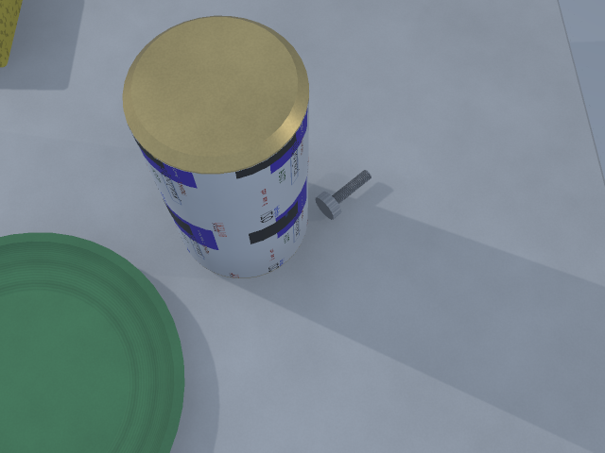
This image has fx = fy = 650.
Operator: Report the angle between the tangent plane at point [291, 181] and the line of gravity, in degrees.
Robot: 0
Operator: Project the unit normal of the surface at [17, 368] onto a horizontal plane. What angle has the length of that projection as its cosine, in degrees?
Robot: 90
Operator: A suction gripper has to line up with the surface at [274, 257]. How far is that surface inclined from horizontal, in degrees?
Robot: 90
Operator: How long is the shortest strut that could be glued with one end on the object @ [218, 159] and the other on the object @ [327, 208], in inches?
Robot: 0.2
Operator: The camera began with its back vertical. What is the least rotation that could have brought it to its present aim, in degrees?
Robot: 67
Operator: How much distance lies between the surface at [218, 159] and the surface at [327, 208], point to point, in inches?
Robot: 4.8
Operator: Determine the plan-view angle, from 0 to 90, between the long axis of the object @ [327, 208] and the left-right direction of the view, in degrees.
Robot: 41
